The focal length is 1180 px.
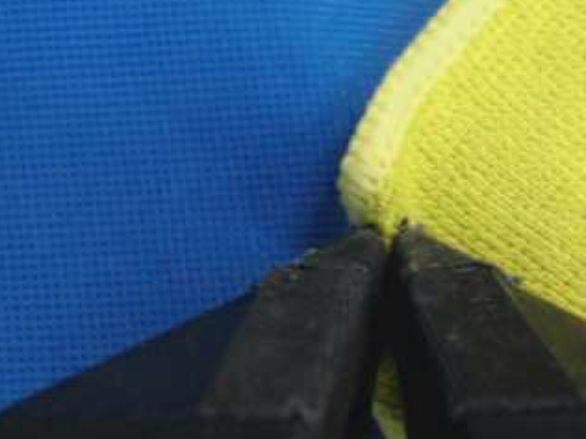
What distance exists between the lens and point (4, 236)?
16.9 centimetres

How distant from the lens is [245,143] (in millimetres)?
171

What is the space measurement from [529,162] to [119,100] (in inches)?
2.44

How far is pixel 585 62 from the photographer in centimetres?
17.2

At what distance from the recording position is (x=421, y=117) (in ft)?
0.585

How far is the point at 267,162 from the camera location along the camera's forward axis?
0.170m

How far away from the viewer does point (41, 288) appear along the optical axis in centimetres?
16.6

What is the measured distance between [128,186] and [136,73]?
18 mm

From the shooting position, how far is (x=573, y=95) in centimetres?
17.1

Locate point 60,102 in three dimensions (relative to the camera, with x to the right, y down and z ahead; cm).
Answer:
(-3.4, -1.7, 17.5)

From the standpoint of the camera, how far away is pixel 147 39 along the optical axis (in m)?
0.177

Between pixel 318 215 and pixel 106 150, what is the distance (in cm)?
3.2

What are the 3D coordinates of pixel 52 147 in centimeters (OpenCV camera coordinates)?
(-3.5, -1.0, 17.3)

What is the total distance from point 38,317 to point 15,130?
2.9 centimetres

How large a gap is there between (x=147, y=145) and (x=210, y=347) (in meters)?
0.078

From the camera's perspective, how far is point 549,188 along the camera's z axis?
0.177 meters

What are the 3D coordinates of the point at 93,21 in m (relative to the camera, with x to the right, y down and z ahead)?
(-0.030, -0.030, 0.180)

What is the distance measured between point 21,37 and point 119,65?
1.6 centimetres
